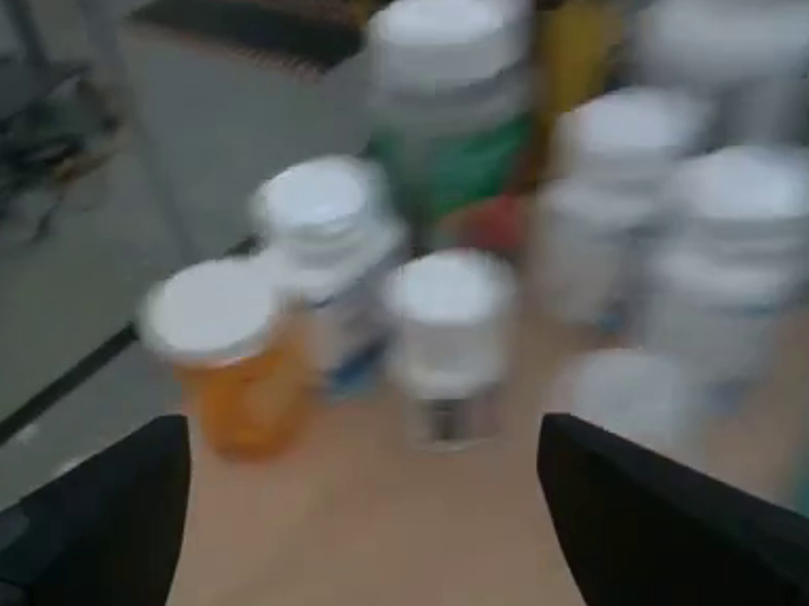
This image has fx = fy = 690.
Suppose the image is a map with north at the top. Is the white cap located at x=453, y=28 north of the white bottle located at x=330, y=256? Yes.
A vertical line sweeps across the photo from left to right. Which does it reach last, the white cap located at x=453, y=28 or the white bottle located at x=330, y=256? The white cap.
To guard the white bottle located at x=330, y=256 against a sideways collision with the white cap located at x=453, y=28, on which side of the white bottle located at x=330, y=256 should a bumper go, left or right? Right.
